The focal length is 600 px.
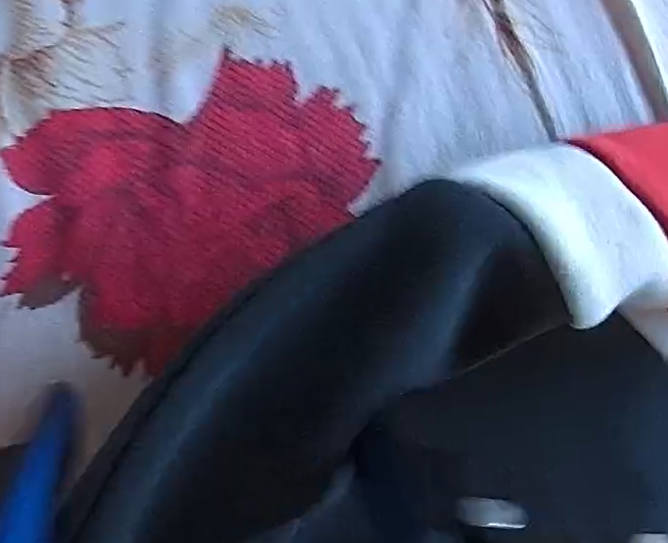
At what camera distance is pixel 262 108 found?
15.0cm

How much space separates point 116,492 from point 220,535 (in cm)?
2.0

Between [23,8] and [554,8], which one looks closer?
[23,8]

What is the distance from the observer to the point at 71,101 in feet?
0.46

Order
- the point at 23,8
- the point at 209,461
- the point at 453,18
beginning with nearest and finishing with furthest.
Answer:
1. the point at 209,461
2. the point at 23,8
3. the point at 453,18

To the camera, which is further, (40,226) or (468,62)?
(468,62)

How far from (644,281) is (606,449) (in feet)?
0.15

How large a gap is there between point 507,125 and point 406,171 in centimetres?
3.4

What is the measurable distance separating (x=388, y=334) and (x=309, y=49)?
84 mm

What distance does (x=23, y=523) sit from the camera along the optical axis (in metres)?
0.07

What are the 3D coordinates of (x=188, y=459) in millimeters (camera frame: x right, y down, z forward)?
(-23, 31, 95)

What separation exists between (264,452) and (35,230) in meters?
0.09

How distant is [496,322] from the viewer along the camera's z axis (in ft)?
0.40

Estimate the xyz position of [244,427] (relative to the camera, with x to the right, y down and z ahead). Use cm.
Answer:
(-1.4, 2.6, 9.8)

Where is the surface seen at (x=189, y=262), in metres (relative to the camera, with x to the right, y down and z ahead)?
(-0.035, -0.002, 0.146)

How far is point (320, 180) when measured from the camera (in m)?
0.15

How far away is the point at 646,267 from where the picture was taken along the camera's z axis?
133mm

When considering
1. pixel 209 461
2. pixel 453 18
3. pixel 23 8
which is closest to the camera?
pixel 209 461

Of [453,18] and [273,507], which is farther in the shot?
[453,18]

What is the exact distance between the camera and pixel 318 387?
0.335 feet

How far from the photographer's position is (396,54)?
6.17 inches

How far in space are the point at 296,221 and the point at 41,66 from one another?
0.08 m

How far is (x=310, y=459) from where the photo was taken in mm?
101
